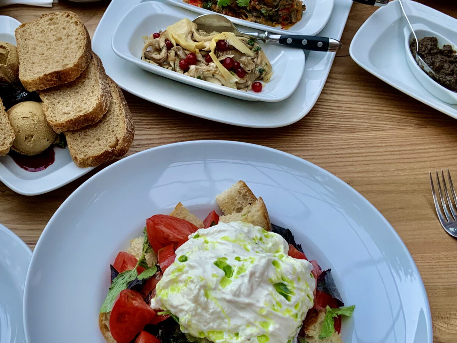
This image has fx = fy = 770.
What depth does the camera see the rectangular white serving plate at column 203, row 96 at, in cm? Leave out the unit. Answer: 76.6
